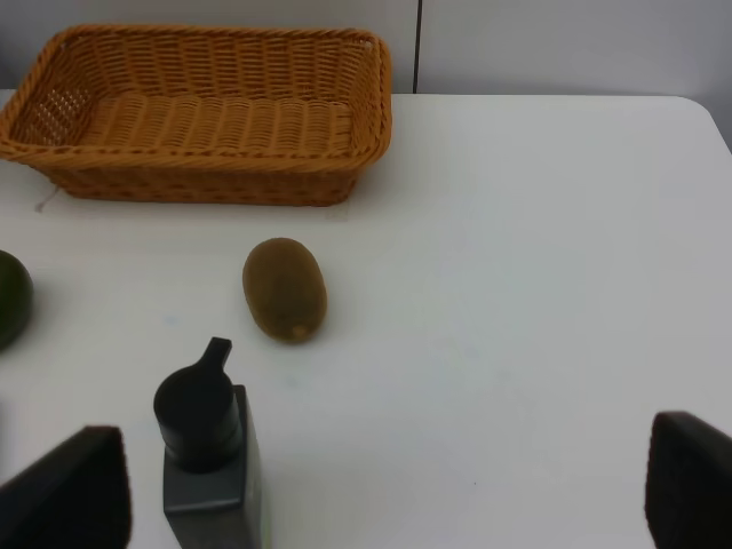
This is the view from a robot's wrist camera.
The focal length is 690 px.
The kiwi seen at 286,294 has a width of 5.4 cm.
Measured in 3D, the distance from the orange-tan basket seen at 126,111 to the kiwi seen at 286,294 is 31.8 cm.
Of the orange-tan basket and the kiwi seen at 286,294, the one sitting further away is the orange-tan basket.
